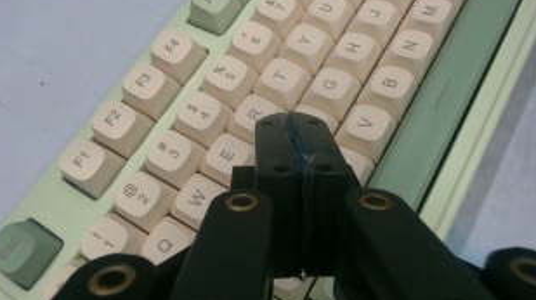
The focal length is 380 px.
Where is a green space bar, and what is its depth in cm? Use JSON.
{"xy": [422, 139], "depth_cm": 12.7}
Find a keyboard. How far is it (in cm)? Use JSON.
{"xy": [380, 45], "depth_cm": 14.8}
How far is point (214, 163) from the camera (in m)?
0.134
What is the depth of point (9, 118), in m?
0.207
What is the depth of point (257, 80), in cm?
14.9
